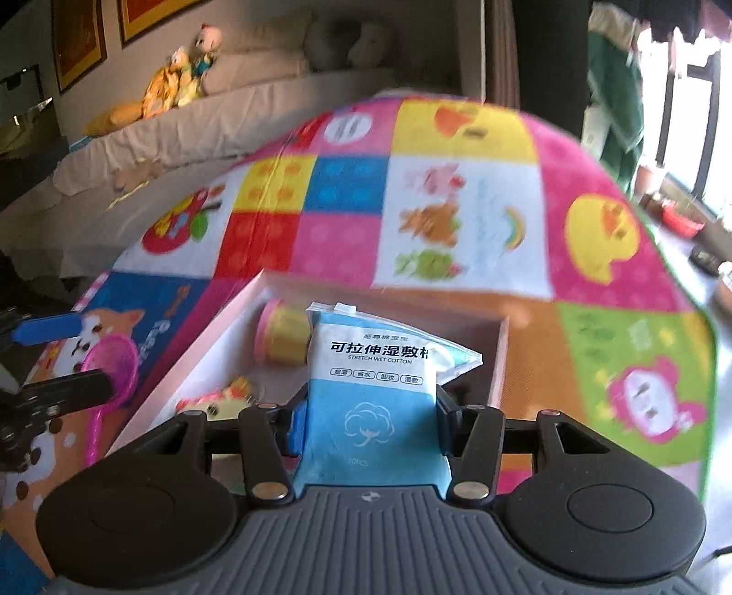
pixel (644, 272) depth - 13.1 inches
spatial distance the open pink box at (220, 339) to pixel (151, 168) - 55.9 inches
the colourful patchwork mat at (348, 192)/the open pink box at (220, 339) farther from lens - The colourful patchwork mat
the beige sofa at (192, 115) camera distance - 42.7 inches
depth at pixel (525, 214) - 14.6 inches
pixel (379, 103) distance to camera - 19.5 inches
